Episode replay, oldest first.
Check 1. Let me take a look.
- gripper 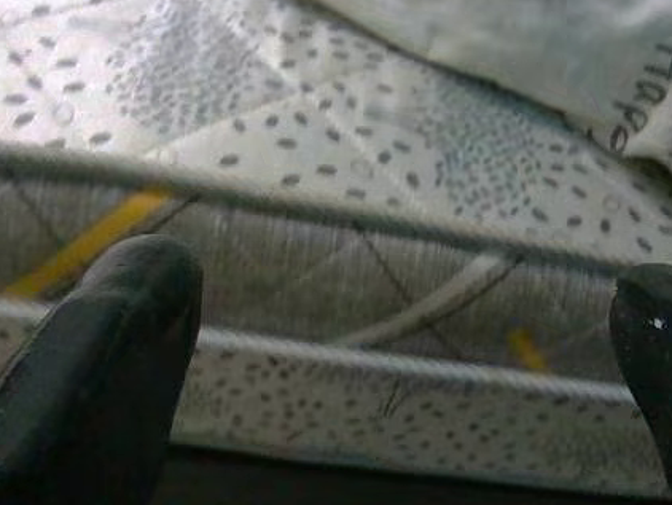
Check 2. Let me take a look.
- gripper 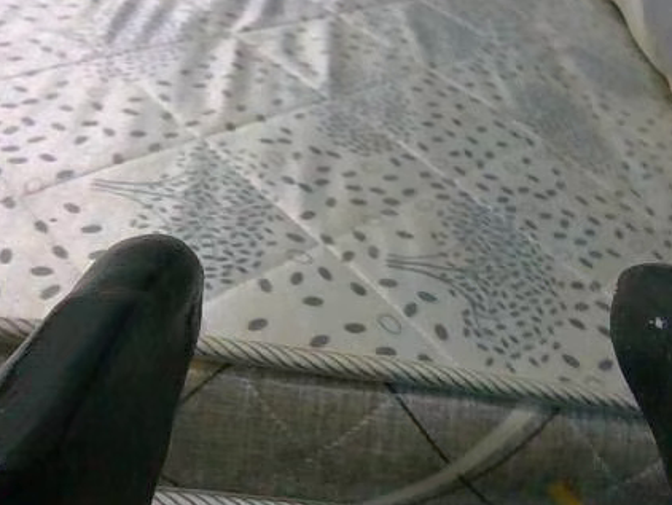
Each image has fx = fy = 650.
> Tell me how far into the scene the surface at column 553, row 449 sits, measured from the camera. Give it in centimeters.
roughly 26.3 centimetres
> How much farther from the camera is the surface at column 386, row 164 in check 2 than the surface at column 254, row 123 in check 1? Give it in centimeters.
7.3 centimetres
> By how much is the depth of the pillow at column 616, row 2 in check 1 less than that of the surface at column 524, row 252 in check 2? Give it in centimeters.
6.4 centimetres
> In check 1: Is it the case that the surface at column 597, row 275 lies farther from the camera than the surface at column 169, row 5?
no
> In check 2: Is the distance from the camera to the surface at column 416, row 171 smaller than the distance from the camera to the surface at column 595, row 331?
no
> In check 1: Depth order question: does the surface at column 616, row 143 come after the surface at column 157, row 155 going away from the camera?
yes
